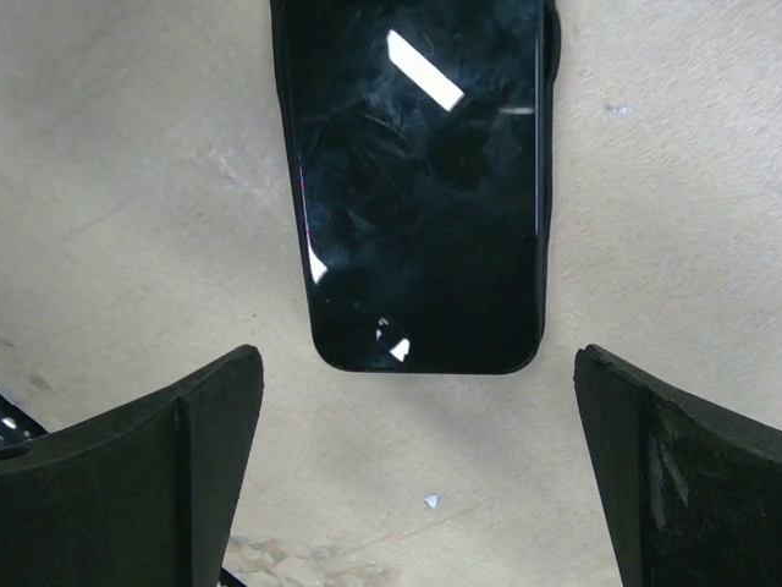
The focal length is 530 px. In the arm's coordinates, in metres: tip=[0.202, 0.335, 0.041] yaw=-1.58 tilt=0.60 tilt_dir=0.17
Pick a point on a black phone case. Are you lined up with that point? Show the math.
Black phone case: at (545, 237)
Where the gripper would land if it went straight down: (428, 326)
Offset right in the picture ≈ 0.036 m
Offset up in the picture ≈ 0.028 m
Picture right, in the arm's axes = (cos(yaw), sin(yaw)) = (cos(-1.58), sin(-1.58)) = (-0.009, -1.000)
Picture up, in the arm's axes = (-sin(yaw), cos(yaw)) = (1.000, -0.009)
Move = offset right × picture right + offset up × picture up = 0.036 × (-0.009, -1.000) + 0.028 × (1.000, -0.009) = (0.028, -0.036) m
New position = tip + move = (0.202, 0.335) + (0.028, -0.036) = (0.230, 0.299) m
Distance to move = √(0.028² + (-0.036)²) = 0.046 m
Lined up (within 0.02 m)? 0.046 ≥ 0.02, so no
